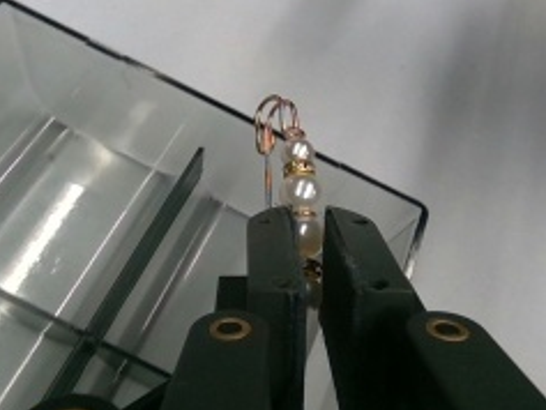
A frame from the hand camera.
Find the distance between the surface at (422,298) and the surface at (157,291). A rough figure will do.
0.09 meters

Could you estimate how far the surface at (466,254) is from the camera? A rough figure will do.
0.18 meters

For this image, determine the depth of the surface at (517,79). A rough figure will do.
0.23 meters

